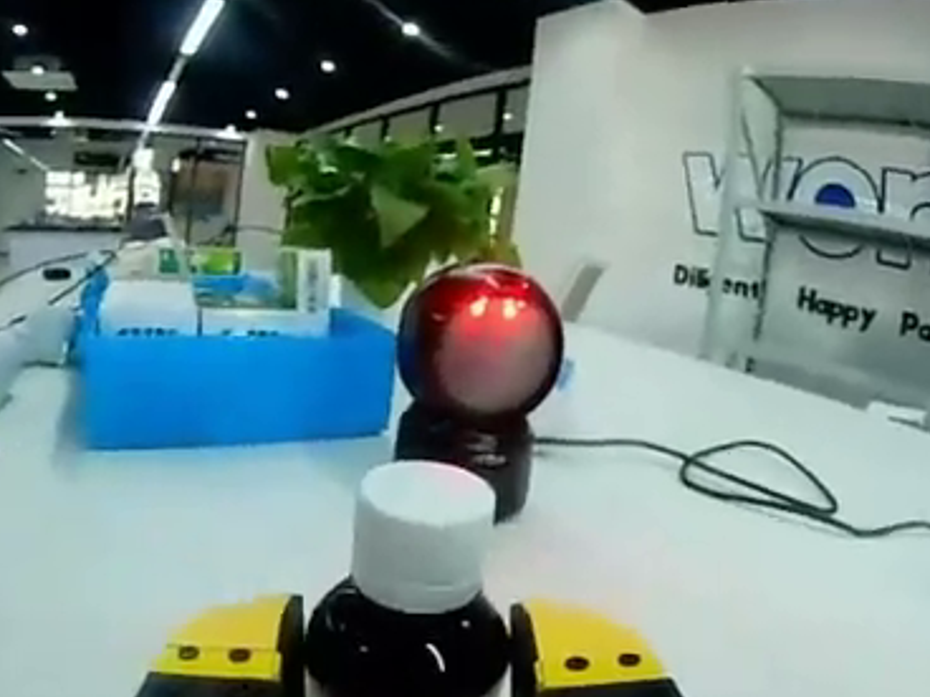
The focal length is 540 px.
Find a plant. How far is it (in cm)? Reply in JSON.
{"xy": [395, 210], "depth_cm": 59.4}
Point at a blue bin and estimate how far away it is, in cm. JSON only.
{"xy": [155, 392], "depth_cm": 30.5}
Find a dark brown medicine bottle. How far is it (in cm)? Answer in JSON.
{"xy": [408, 647], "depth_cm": 8.8}
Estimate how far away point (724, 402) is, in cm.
60.7
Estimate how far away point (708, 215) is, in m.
2.346
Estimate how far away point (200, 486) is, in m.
0.282
